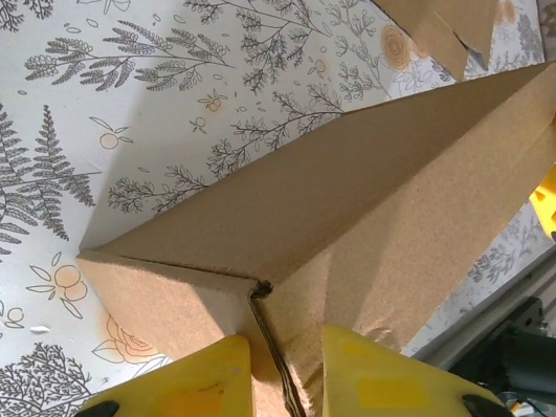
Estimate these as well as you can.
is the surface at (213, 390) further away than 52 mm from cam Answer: yes
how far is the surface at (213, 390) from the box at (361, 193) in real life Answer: Somewhere around 7.1 cm.
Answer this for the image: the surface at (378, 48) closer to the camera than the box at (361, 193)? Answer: no
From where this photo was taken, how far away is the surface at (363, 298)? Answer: The depth is 10.4 cm.
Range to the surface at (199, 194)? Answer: It's about 21.8 cm away.
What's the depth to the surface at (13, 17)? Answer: It's about 17.8 cm away.
